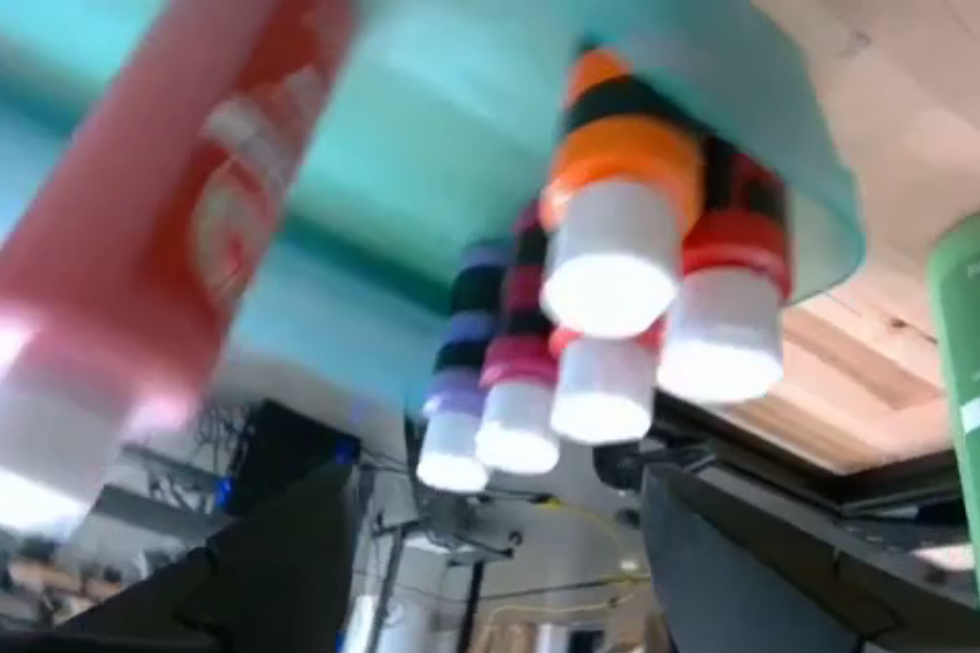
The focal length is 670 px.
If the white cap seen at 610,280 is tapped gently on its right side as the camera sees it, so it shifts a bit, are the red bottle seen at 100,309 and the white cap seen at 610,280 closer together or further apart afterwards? Closer together.
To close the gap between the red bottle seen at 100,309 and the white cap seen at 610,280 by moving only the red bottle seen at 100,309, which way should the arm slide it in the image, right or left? Right.
